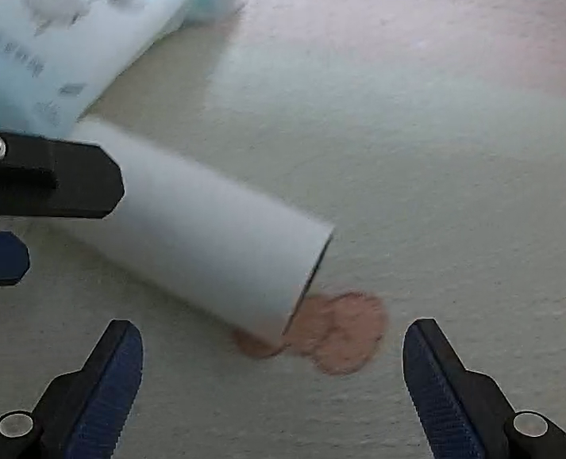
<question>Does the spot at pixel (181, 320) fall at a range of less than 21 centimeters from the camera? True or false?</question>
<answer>True.</answer>
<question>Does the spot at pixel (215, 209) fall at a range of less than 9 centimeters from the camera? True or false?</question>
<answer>False.</answer>
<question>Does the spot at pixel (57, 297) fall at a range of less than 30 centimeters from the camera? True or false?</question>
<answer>True.</answer>
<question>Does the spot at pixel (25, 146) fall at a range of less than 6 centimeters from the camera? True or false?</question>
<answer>False.</answer>
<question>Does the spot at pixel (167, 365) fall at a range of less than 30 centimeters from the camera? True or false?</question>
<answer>True.</answer>
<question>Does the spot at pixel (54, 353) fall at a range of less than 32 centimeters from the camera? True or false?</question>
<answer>True.</answer>
